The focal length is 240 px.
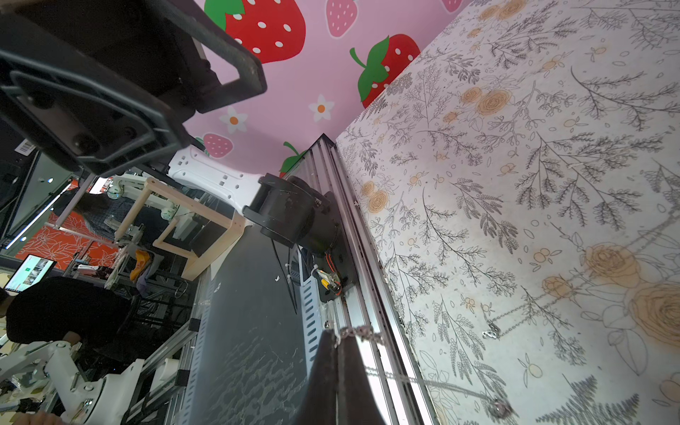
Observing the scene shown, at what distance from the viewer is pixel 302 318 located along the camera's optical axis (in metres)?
0.379

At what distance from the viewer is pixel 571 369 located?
174mm

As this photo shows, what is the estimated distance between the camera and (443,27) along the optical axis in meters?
0.533

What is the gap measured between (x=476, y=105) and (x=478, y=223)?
6.83 inches

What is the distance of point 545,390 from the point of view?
0.179 metres

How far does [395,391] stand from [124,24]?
0.332 m

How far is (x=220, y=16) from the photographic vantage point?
1.468 feet

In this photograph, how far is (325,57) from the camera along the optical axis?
1.718 feet

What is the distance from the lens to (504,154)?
0.280 metres

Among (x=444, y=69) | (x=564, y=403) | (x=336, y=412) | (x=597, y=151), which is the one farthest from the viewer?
(x=444, y=69)

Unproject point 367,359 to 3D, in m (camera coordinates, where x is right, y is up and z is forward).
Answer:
(0.038, -0.168, 0.283)

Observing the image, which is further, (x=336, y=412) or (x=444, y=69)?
(x=444, y=69)

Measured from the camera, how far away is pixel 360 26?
1.646ft

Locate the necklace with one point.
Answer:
(358, 330)

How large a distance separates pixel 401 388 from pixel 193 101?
300 mm

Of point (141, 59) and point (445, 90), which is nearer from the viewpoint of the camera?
point (141, 59)

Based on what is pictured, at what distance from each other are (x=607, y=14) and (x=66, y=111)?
48.9 centimetres

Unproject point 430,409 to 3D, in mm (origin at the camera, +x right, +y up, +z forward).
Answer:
(88, -175, 222)
